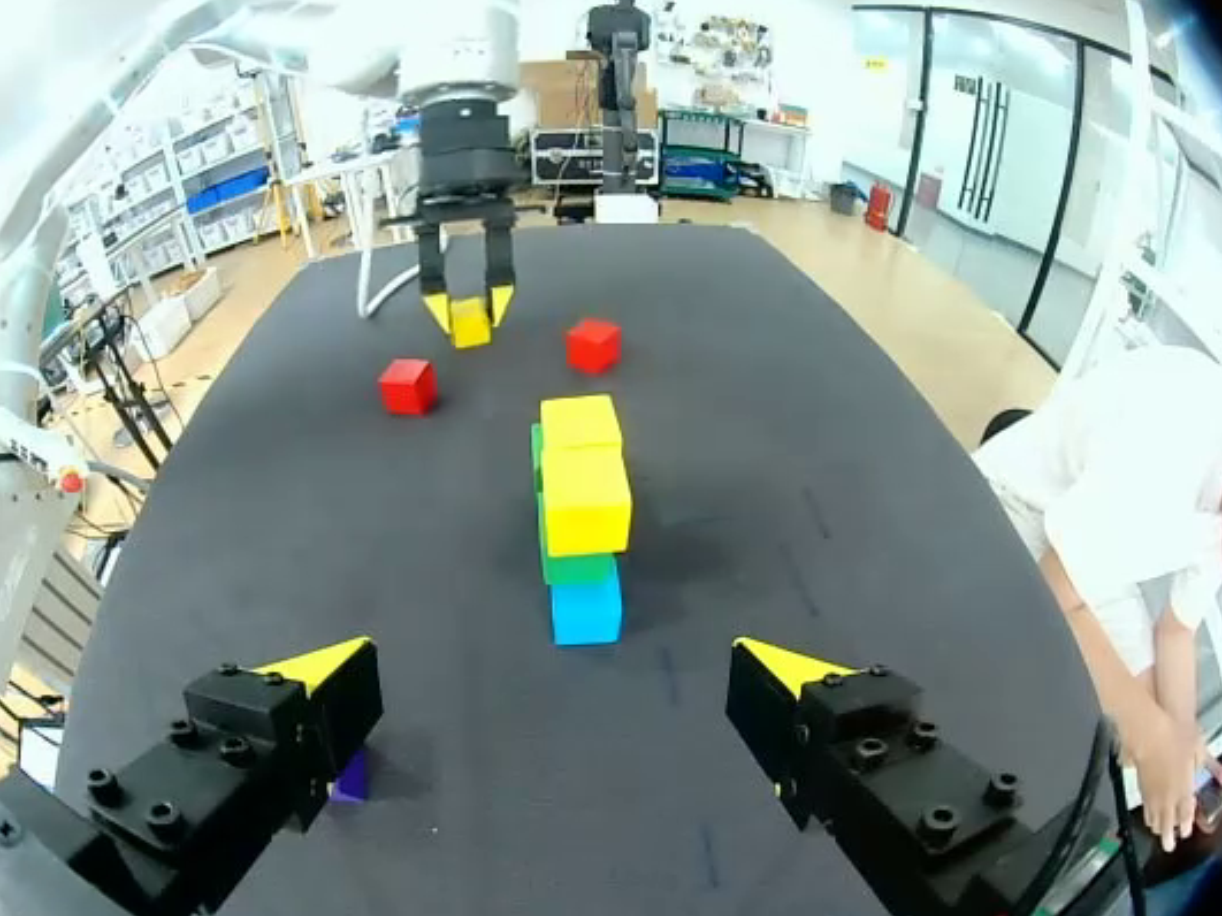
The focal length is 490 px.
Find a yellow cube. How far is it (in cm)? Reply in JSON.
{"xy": [585, 479], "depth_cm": 17.5}
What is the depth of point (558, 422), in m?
0.194
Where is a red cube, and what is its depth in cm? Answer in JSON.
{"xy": [410, 387], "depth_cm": 32.3}
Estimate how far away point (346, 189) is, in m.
2.244
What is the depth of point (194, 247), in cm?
312.2
